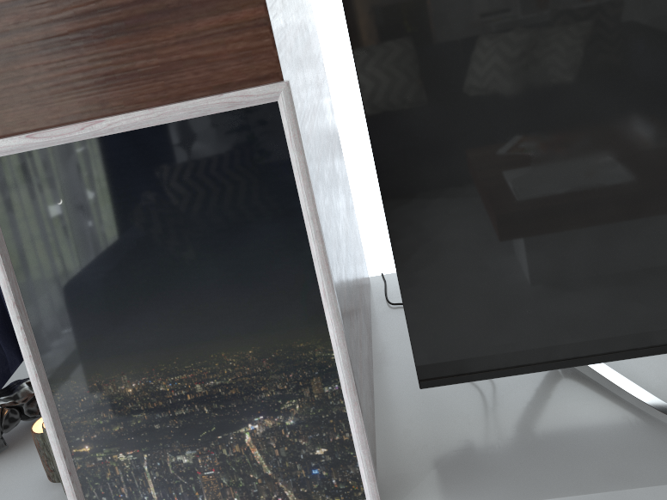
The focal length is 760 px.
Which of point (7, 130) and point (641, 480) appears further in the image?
point (641, 480)

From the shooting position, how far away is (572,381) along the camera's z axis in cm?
148

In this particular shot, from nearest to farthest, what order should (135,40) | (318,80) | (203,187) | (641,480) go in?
(135,40) → (203,187) → (641,480) → (318,80)

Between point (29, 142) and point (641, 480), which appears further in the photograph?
point (641, 480)

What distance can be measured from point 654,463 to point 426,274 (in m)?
0.45

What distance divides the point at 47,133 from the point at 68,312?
0.93ft

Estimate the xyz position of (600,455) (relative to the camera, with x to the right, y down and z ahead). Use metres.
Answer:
(0.43, 0.32, 1.29)

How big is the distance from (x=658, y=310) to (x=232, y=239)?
73 centimetres

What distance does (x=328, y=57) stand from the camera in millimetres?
2502

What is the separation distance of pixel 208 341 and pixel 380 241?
163 centimetres

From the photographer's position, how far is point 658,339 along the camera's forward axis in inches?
53.1

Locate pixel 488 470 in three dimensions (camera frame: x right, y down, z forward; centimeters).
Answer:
(25, 36, 131)

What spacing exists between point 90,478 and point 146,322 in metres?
0.30

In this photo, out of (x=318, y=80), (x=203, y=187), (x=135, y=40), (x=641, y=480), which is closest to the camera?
(x=135, y=40)

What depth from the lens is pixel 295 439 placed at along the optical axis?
123 cm

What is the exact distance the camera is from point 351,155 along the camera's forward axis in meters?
2.65

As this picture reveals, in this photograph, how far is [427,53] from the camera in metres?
1.16

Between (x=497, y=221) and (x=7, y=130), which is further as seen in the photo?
(x=497, y=221)

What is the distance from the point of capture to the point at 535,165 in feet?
4.04

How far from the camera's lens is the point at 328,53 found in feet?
8.19

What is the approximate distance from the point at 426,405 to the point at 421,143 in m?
0.54

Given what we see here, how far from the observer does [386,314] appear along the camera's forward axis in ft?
6.08

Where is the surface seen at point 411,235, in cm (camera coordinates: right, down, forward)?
(13, -2, 129)
